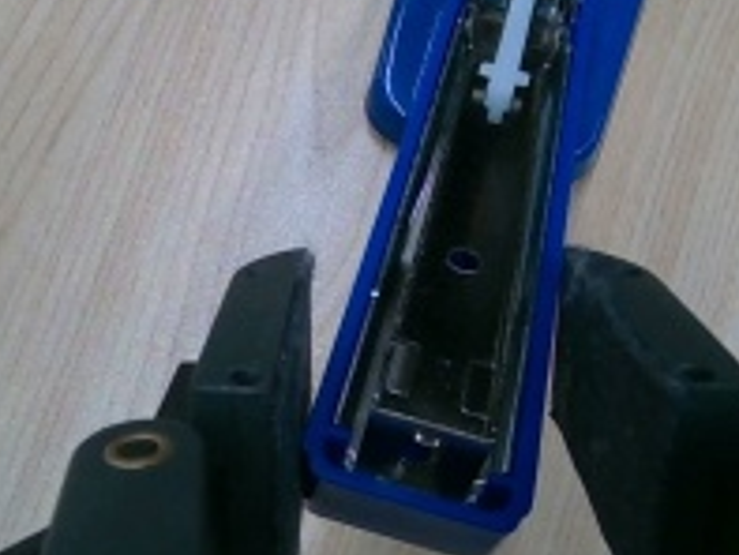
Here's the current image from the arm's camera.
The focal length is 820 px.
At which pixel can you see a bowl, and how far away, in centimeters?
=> I can't spot any bowl.
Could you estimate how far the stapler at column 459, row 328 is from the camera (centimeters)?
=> Maybe 9.0 cm.
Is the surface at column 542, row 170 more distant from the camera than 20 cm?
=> No
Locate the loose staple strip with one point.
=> I can't tell, because I don't see any loose staple strip.
